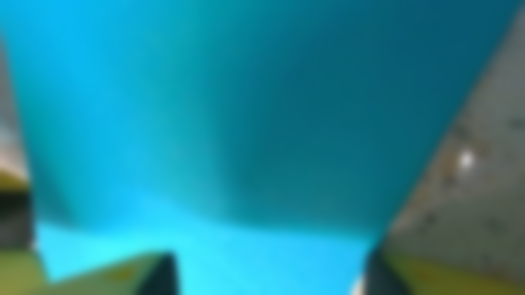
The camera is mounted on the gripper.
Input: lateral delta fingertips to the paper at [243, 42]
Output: left 0.6 cm
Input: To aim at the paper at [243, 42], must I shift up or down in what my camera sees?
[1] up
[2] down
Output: 1
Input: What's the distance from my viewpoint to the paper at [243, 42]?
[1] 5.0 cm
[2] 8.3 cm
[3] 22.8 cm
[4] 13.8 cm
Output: 2
